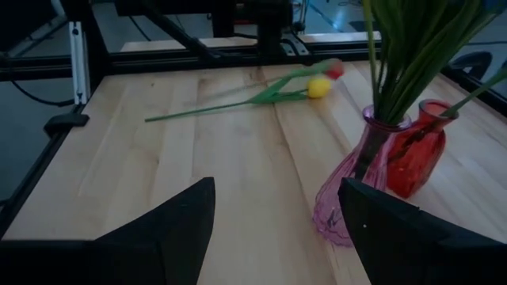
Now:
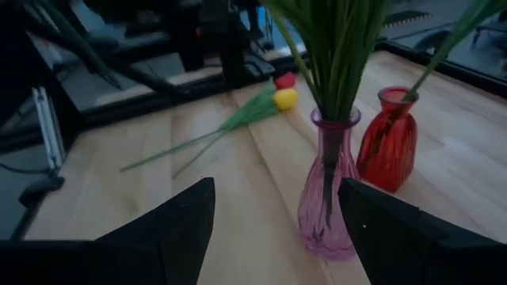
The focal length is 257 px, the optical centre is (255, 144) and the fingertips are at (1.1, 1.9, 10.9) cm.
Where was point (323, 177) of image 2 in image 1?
[355, 170]
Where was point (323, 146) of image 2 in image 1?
[364, 142]
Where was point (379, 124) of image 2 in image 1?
[411, 132]
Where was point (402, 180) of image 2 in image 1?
[416, 188]
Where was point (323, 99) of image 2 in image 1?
[382, 99]
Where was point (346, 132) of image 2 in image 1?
[391, 135]
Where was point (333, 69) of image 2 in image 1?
[406, 74]
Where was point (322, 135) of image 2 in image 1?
[368, 132]
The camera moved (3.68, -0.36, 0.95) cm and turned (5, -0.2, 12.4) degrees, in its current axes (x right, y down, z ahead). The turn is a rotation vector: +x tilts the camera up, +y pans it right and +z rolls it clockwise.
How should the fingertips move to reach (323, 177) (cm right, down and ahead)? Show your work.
In image 1: (355, 170)
Lens distortion: small
Corrected for the turn = (355, 170) rotated by (-5, 0.2, -12.4) degrees = (363, 170)
Disparity in x = 363 - 323 = 40 px
Pixels from centre = 363 - 255 = 108 px
Depth = (focal length * move right - pixels from centre * move ahead) / disparity = (257 * 3.68 - 108 * 0.95) / 40 = (945.76 - 102.6) / 40 = 843.16 / 40 = 21.1 cm
Right of the camera = (x - centre x) * depth / focal length = (323 - 255) * 21.1 / 257 = 5.6 cm
Down from the camera = (y - centre y) * depth / focal length = (177 - 144) * 21.1 / 257 = 2.7 cm
From the fingertips = (right, down, depth) - fingertips = (5.6, 2.7, 21.1) - (1.1, 1.9, 10.9) = (4.5, 0.8, 10.2) cm
Is that point where the fingertips would close? no
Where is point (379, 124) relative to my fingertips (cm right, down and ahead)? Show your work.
In image 1: (411, 132)
Lens distortion: small
Corrected for the turn = (411, 132) rotated by (-5, 0.2, -12.4) degrees = (408, 121)
Disparity in x = 408 - 379 = 29 px
Pixels from centre = 408 - 255 = 153 px
Depth = (focal length * move right - pixels from centre * move ahead) / disparity = (257 * 3.68 - 153 * 0.95) / 29 = (945.76 - 145.35) / 29 = 800.41 / 29 = 27.6 cm
Right of the camera = (x - centre x) * depth / focal length = (379 - 255) * 27.6 / 257 = 13.3 cm
Down from the camera = (y - centre y) * depth / focal length = (124 - 144) * 27.6 / 257 = -2.1 cm
From the fingertips = (right, down, depth) - fingertips = (13.3, -2.1, 27.6) - (1.1, 1.9, 10.9) = (12.2, -4.0, 16.7) cm
Is that point where the fingertips would close? no
